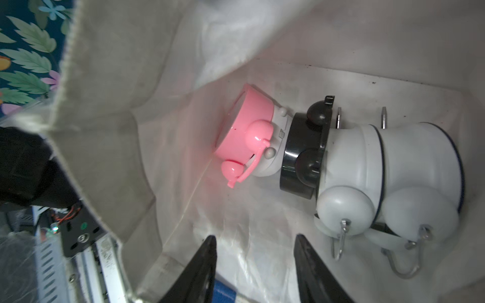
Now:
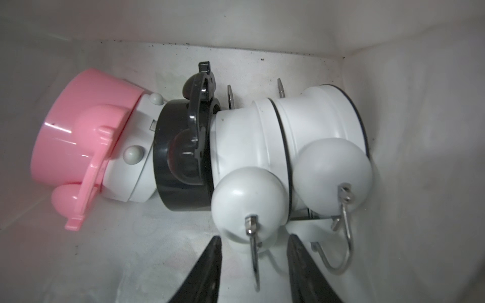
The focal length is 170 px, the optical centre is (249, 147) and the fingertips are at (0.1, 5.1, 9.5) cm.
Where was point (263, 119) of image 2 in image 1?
[368, 151]
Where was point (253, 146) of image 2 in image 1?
[355, 170]
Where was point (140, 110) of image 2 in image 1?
[273, 122]
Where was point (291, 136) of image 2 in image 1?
[389, 168]
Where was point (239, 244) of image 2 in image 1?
[325, 230]
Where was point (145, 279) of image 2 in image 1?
[260, 225]
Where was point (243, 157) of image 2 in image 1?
[346, 176]
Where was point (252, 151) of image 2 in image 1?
[354, 174]
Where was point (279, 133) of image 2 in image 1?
[380, 166]
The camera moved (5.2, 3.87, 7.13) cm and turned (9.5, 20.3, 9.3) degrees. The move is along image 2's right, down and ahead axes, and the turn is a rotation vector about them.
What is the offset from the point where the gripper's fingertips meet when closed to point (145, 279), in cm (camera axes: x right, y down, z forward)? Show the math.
In image 1: (260, 225)
Lens distortion: small
Corrected for the turn = (260, 225) rotated by (-9.5, -20.3, -9.3) degrees = (214, 267)
Shift in x = 214 − 145 = 69 px
Pixels from centre = 214 − 249 = -35 px
Depth = (focal length × move right − pixels from centre × move ahead) ÷ shift = (170 × 5.2 − (-35) × 7.13) ÷ 69 = (884 − (-249.55)) ÷ 69 = 1133.55 ÷ 69 = 16.4 cm
Right of the camera ≈ -10.1 cm
Down from the camera ≈ 11.9 cm
Offset = (right, down, depth) − fingertips = (-10.1, 11.9, 16.4) − (0.1, 5.1, 9.5) = (-10.2, 6.8, 6.9) cm
Between the fingers? no
